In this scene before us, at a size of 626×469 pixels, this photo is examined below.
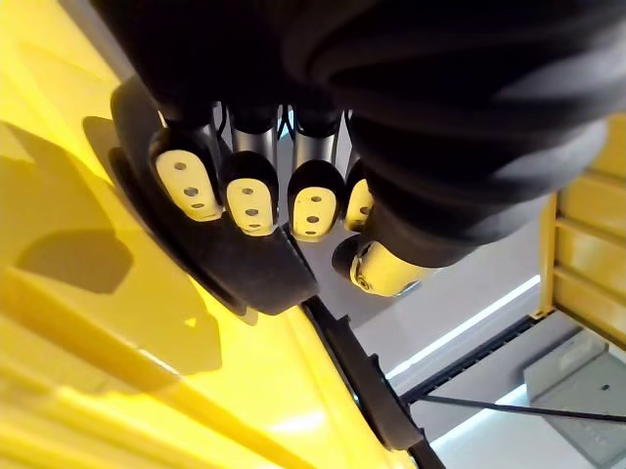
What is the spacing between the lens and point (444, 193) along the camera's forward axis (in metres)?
0.058

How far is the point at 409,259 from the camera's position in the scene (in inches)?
3.31

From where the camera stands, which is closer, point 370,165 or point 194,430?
point 370,165

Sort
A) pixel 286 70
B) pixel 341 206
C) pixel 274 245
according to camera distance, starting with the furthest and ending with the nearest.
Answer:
pixel 274 245, pixel 341 206, pixel 286 70

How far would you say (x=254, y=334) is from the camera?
181mm

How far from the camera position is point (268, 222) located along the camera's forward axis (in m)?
0.118

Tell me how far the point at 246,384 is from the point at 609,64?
148mm

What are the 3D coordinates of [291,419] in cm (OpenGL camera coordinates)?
(-1.5, -9.2, -15.6)

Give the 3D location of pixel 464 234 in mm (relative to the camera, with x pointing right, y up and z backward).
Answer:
(32, 2, -66)

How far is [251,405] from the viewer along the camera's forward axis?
0.410 feet

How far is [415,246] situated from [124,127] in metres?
0.141

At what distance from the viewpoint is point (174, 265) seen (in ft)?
0.459

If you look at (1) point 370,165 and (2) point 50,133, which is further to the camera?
(2) point 50,133

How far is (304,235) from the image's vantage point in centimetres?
11.8

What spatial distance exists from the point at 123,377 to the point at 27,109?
109 mm

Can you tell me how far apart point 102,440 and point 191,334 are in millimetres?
53

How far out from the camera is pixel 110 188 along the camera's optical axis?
0.132 metres

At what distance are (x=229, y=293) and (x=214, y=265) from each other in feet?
0.076

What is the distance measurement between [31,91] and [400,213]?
159mm

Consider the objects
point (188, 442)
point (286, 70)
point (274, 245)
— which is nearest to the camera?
point (286, 70)

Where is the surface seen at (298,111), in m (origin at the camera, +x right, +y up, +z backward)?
(-0.007, 0.045, -0.099)

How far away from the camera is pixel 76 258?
0.287 ft

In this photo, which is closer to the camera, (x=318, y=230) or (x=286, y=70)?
(x=286, y=70)
